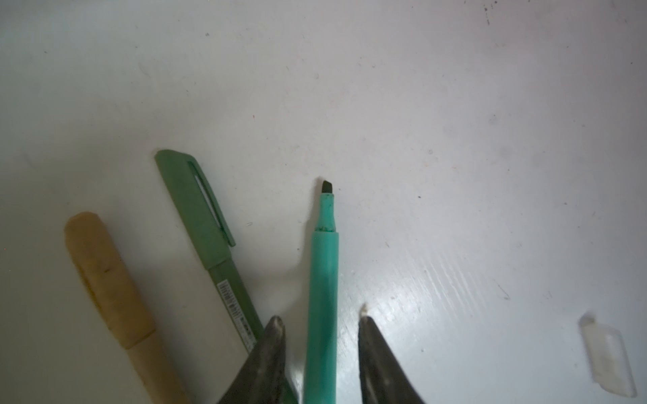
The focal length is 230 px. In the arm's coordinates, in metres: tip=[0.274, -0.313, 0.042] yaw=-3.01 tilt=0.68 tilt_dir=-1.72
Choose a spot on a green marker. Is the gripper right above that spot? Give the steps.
Green marker: pixel (322, 280)
Spot straight below the gripper: (315, 317)
Error right in the picture ≈ 0.003 m
Error up in the picture ≈ 0.017 m
Picture right, in the arm's axes = (cos(yaw), sin(yaw)) = (cos(-3.01), sin(-3.01)) = (-0.991, -0.131)
Picture up, in the arm's axes = (-sin(yaw), cos(yaw)) = (0.131, -0.991)
Move = error right · picture right + error up · picture up = 0.003 · (-0.991, -0.131) + 0.017 · (0.131, -0.991) = (-0.001, -0.017) m
Goal = tip + move = (0.274, -0.313) + (-0.001, -0.017) = (0.273, -0.330) m
Length of the move = √((-0.001)² + (-0.017)²) = 0.017 m
Lined up (within 0.02 m)? 0.017 < 0.02, so yes
